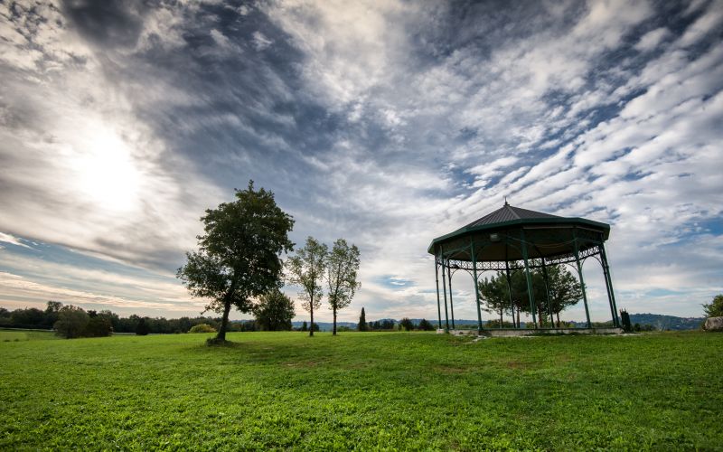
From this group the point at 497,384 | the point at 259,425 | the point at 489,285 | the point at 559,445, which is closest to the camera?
the point at 559,445

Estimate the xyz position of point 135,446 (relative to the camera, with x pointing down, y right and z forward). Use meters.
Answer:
(4.48, -4.61, 6.33)

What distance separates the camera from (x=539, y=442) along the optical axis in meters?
6.31

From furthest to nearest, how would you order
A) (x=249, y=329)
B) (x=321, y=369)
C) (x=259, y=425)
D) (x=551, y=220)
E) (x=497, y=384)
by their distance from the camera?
(x=249, y=329)
(x=551, y=220)
(x=321, y=369)
(x=497, y=384)
(x=259, y=425)

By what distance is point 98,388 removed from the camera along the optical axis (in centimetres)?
1066

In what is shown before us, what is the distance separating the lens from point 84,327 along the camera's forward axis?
50.4 m

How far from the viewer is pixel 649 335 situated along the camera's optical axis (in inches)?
707

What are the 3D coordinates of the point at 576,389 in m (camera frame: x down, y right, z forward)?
(4.78, 6.29, 9.10)

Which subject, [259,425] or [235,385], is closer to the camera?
[259,425]

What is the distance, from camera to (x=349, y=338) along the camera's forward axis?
27.7m

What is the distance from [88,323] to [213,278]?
146ft

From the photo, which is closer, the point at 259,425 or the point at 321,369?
the point at 259,425

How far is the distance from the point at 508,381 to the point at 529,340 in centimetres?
885

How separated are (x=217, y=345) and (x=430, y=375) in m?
18.2

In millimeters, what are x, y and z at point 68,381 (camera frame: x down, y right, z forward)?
(5778, -10870, 11516)

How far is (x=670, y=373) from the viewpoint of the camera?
9828 mm

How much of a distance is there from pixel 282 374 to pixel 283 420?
17.9ft

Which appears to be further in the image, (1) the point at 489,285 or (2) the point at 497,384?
(1) the point at 489,285

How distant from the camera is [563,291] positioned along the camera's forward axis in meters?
39.4

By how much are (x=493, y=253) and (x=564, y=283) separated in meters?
17.4

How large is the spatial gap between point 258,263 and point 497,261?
74.3 feet

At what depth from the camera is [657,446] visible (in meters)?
5.84

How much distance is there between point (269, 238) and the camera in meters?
25.9
